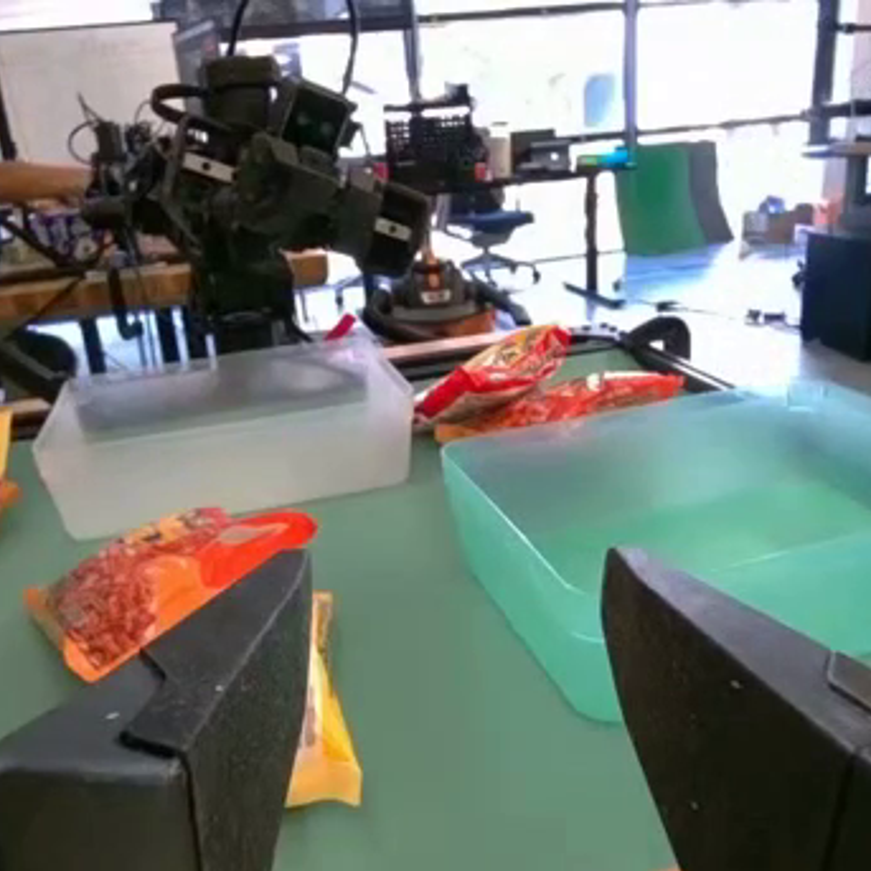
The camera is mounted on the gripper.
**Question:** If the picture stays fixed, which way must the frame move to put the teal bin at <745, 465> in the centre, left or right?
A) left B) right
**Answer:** B) right

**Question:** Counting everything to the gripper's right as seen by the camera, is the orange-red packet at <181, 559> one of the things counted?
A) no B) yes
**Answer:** A) no

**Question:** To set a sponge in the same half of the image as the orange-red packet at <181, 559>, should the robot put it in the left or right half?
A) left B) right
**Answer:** A) left

